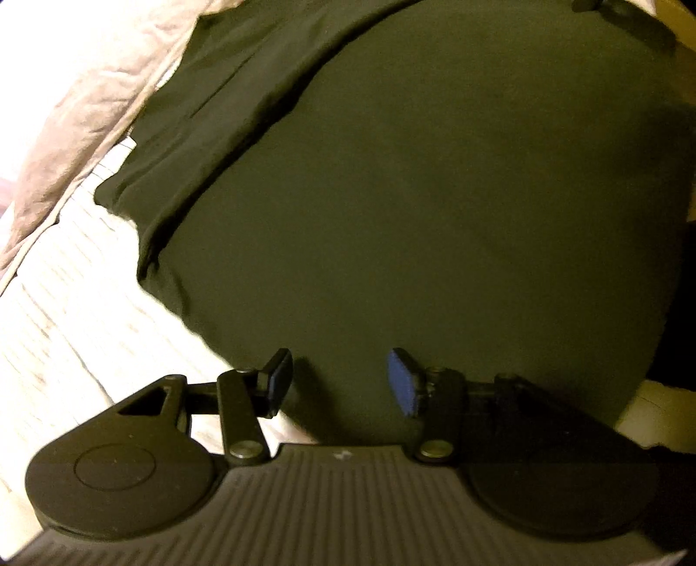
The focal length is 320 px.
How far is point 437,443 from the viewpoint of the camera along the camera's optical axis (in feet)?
0.211

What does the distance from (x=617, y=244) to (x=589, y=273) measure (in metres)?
0.026

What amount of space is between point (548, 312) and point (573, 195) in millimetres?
68

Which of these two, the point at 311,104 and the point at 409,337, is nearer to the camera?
the point at 409,337

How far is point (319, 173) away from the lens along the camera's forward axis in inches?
7.51

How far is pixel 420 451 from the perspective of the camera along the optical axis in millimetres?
62

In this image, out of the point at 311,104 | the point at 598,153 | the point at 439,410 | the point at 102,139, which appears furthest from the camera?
the point at 102,139

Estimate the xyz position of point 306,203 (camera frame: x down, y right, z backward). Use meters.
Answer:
(-0.048, -0.024, -0.188)

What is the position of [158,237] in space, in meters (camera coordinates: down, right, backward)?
(-0.040, -0.153, -0.233)

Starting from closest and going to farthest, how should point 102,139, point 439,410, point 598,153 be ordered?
point 439,410 < point 598,153 < point 102,139

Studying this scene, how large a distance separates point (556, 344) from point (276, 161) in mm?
202

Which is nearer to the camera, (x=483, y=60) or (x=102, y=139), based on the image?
(x=483, y=60)

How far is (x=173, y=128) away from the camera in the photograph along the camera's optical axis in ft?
0.945

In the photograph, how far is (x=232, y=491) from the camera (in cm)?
4.9

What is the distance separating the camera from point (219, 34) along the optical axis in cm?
32.9

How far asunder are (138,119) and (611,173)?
513 mm

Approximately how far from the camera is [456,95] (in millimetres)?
176

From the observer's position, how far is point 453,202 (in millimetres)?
160

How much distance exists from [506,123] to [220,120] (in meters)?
0.231

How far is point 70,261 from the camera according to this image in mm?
299

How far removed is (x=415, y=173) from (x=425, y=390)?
0.118 meters

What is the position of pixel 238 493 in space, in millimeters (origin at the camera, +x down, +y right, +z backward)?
(38, -20, -49)

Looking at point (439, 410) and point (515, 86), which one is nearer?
point (439, 410)
